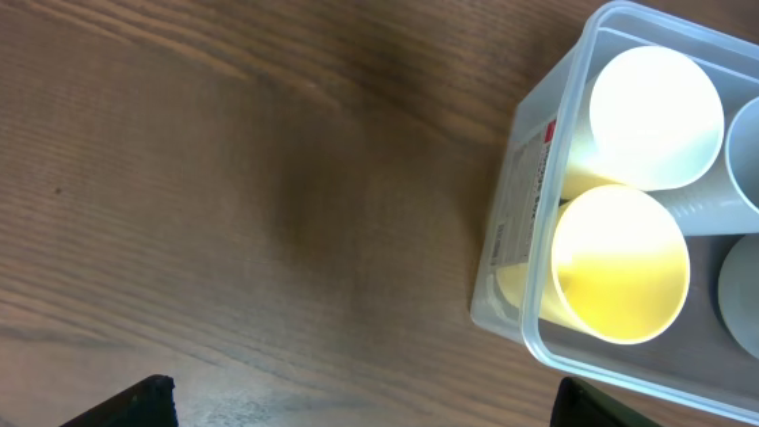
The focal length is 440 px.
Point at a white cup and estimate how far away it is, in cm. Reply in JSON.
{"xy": [651, 121], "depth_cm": 22.7}
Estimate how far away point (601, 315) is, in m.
0.24
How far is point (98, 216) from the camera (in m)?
0.27
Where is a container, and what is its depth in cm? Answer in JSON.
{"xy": [690, 366], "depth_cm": 30.9}
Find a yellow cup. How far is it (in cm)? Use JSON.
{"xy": [618, 279], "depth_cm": 25.4}
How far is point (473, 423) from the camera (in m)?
0.28
